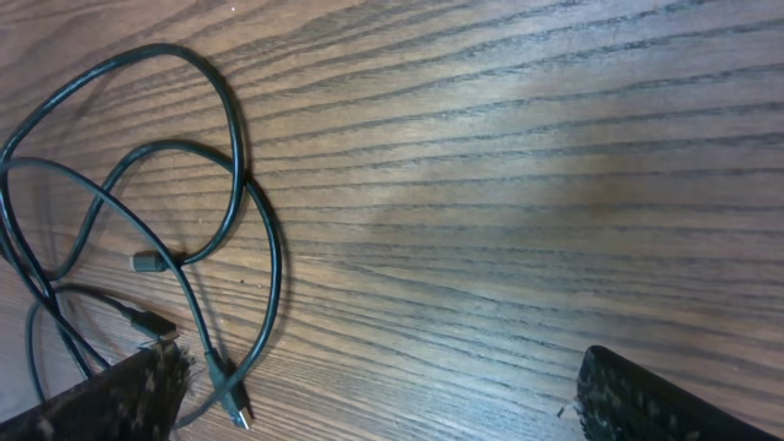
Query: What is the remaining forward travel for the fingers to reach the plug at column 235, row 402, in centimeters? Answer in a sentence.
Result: The fingertips would come level with the plug at column 235, row 402 after a forward move of 8.4 cm.
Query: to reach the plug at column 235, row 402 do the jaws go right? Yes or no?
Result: no
